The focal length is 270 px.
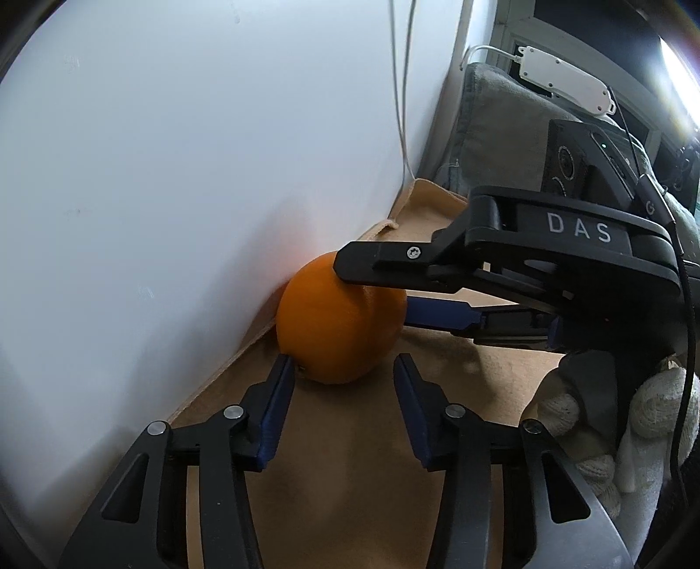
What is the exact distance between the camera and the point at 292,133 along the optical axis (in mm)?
91

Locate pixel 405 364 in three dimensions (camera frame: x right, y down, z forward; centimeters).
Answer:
(2.5, 3.0, 10.5)

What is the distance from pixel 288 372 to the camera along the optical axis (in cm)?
10.8

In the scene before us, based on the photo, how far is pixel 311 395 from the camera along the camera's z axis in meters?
0.14

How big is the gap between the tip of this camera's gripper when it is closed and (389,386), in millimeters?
36

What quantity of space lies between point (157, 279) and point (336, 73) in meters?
0.11

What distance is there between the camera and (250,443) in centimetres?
6.6

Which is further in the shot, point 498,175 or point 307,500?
point 498,175

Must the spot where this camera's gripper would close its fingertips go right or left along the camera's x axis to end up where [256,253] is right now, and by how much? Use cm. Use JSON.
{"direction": "left", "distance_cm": 3.8}

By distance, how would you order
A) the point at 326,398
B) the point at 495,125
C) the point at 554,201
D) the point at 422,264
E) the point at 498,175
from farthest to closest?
the point at 498,175 > the point at 495,125 > the point at 326,398 > the point at 422,264 > the point at 554,201

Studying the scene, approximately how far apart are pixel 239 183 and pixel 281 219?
35mm

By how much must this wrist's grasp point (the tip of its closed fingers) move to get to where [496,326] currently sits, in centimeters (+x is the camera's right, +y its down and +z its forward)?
(8.7, -1.4, 0.5)

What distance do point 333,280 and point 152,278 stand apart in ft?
0.24

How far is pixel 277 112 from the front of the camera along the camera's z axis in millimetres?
78

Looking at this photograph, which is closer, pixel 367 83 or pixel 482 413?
pixel 367 83

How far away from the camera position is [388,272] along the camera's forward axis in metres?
0.10

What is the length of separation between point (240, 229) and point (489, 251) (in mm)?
85

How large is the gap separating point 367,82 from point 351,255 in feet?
0.32

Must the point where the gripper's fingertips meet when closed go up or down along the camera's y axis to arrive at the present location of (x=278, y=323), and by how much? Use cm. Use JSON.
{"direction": "up", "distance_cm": 1.9}

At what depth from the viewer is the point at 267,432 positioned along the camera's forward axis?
0.07m

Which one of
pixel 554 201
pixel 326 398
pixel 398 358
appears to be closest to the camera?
pixel 554 201

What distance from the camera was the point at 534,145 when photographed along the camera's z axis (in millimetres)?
211

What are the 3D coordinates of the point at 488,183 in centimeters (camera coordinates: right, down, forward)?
(16.7, -12.6, 26.5)

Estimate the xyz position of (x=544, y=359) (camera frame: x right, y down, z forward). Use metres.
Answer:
(0.165, 0.056, 0.171)

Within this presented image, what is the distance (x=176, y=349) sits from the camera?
0.09 m

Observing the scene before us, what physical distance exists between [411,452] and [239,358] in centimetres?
10.5

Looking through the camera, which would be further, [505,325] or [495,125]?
[495,125]
